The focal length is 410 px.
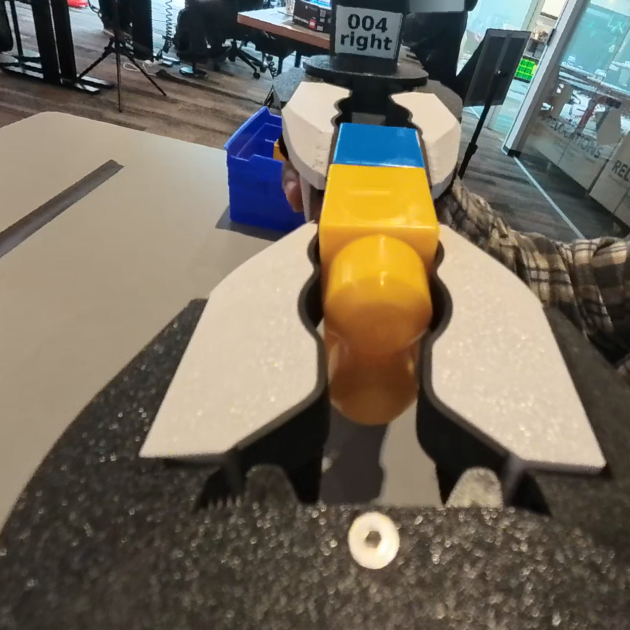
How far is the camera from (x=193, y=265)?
46.7 centimetres

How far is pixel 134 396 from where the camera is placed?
0.079 meters

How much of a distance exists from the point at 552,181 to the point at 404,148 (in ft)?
12.829

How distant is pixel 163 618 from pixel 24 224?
1.732ft

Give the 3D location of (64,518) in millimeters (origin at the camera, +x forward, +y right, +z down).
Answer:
(65, -32, 26)

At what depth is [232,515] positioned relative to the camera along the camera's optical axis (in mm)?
58

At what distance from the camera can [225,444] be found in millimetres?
70

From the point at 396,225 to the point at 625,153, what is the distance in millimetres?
3331

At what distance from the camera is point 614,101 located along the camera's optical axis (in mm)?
2518

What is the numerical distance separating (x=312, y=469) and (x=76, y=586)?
0.881 feet

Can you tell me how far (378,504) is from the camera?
0.997ft

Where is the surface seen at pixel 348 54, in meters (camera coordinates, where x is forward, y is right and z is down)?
(0.233, 0.022, -0.163)

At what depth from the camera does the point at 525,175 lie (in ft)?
11.306

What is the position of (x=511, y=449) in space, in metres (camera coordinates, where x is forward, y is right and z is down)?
(0.063, 0.031, 0.021)

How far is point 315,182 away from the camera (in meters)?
0.147

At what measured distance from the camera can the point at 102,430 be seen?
0.074 m

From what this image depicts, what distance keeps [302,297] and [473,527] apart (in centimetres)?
5.8

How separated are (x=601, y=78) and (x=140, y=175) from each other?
356.3 cm
